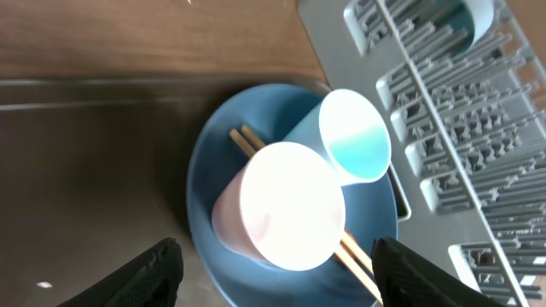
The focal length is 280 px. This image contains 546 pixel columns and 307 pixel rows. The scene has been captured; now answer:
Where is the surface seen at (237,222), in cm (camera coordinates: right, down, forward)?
(-2.2, 3.9, 16.0)

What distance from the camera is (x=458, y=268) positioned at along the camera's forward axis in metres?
0.277

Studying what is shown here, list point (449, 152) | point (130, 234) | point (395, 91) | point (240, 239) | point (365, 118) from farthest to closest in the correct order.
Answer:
point (395, 91), point (449, 152), point (365, 118), point (130, 234), point (240, 239)

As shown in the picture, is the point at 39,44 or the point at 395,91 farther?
the point at 395,91

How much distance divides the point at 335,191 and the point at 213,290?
0.120 meters

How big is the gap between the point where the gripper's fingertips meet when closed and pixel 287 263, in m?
0.065

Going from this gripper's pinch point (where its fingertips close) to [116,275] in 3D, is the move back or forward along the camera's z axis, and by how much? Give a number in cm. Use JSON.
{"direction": "back", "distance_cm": 2.6}

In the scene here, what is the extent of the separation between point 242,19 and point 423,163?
25.9 centimetres

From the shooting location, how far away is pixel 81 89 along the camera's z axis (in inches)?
8.29

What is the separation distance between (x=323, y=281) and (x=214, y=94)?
202 mm

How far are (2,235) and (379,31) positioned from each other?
359mm

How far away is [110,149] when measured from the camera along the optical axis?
20.7 cm

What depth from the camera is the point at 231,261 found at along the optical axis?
219 mm

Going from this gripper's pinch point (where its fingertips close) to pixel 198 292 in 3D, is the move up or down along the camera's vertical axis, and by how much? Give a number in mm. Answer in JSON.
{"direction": "down", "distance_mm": 69}

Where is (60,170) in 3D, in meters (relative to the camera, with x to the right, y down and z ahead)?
(-0.147, 0.011, 0.188)

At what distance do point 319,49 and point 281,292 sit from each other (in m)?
0.288

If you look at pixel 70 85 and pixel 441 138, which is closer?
pixel 70 85

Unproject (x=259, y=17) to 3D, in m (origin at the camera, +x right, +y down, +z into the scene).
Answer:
(-0.019, -0.167, 0.338)

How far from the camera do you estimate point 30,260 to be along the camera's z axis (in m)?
0.166

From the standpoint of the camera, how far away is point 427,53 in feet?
1.468

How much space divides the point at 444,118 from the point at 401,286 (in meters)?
0.450

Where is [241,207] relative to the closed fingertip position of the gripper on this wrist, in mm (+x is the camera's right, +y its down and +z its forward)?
(-17, -4, 57)

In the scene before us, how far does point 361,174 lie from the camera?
221mm

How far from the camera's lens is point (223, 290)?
16.8 cm

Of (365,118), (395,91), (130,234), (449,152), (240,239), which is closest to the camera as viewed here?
(240,239)

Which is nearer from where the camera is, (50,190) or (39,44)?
(50,190)

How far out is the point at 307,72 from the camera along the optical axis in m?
0.348
